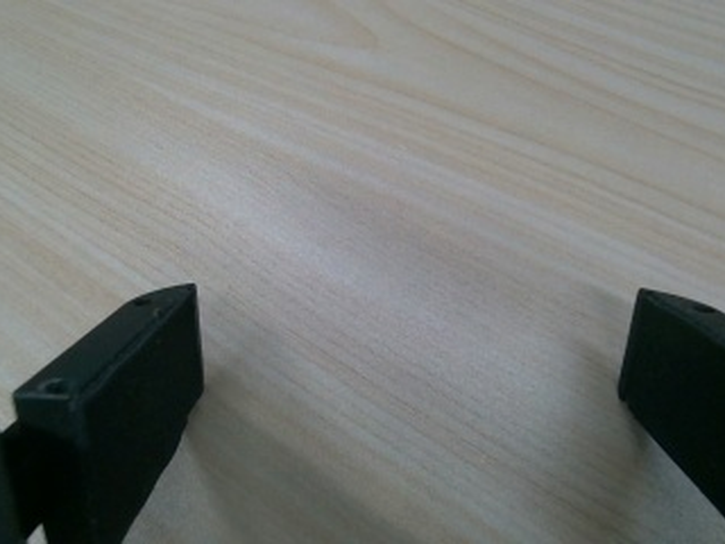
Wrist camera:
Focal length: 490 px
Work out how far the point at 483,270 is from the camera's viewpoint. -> 0.114 meters.
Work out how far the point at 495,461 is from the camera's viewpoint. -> 0.095 meters.
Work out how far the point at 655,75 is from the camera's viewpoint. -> 0.144 meters.
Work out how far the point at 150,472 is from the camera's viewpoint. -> 0.068 meters.
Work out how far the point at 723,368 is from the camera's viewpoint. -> 0.066 meters.
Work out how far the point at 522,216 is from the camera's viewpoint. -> 0.121 meters.
